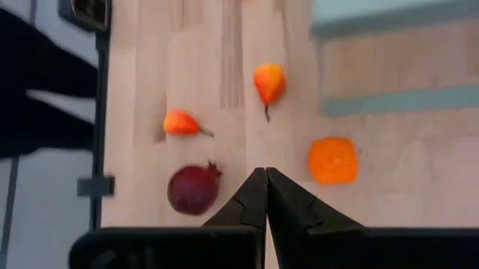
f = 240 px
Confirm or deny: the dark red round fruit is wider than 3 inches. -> No
